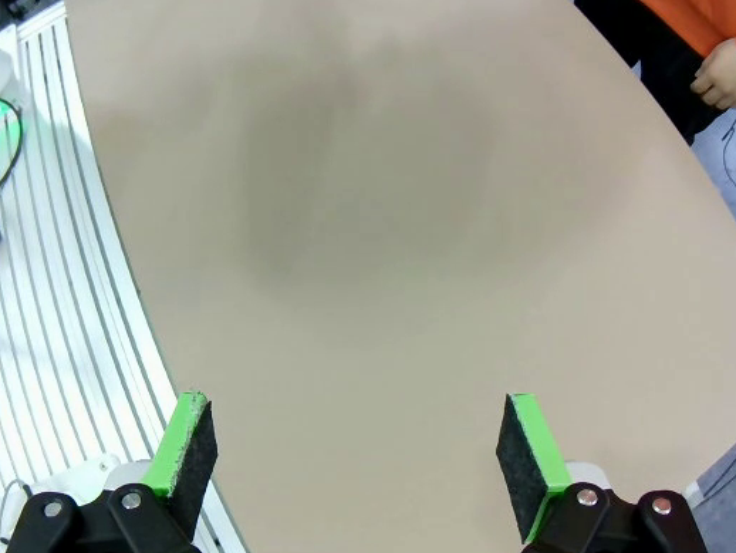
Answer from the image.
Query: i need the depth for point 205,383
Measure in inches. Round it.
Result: 17 inches
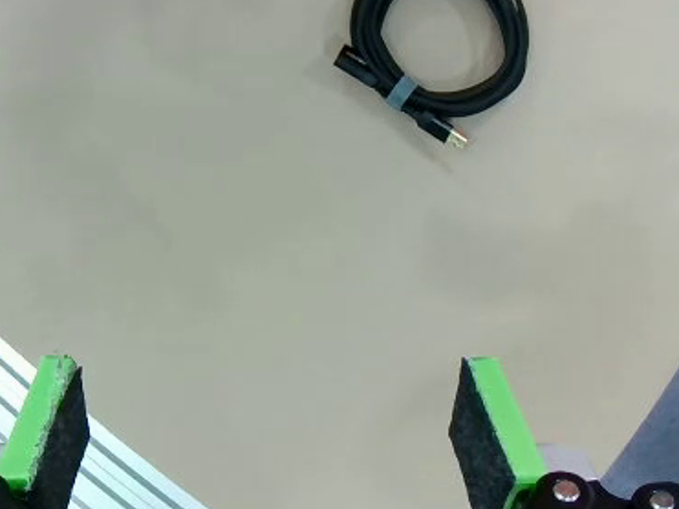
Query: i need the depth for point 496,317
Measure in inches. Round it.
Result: 17 inches
